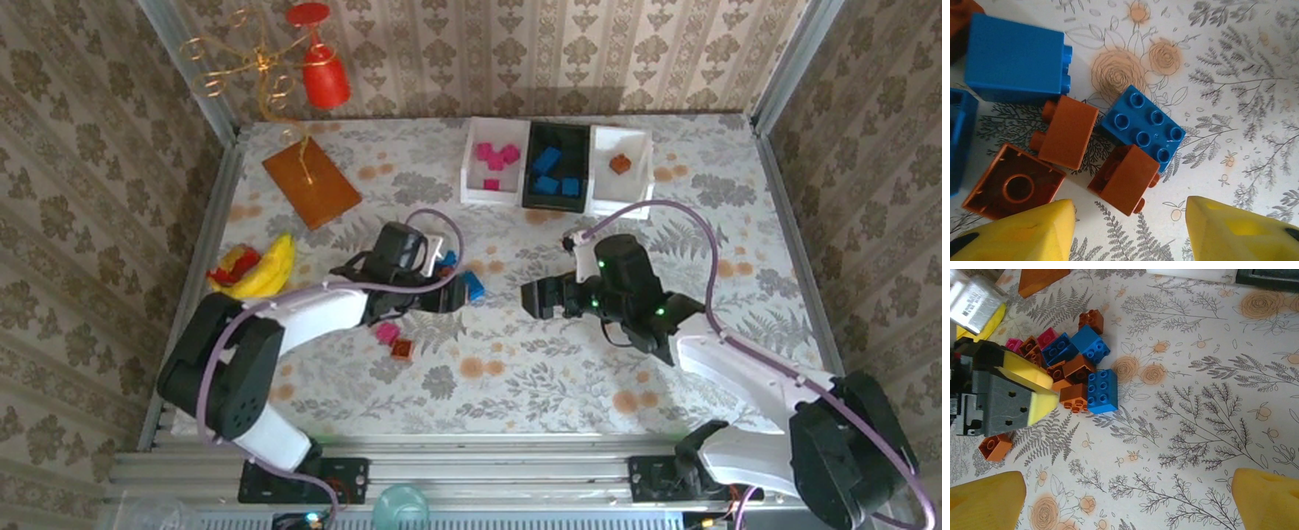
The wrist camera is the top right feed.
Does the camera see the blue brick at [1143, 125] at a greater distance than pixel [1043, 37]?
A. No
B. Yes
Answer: B
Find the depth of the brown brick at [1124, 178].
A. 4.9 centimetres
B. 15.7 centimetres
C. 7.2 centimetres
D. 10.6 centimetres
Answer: D
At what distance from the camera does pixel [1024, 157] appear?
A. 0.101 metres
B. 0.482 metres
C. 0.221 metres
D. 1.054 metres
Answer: A
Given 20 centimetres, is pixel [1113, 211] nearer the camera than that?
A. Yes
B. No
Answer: A
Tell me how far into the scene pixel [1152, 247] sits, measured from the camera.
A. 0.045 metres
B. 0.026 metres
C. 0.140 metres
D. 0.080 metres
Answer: C
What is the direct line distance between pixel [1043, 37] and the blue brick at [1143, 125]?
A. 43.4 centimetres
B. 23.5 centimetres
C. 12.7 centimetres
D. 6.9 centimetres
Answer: D
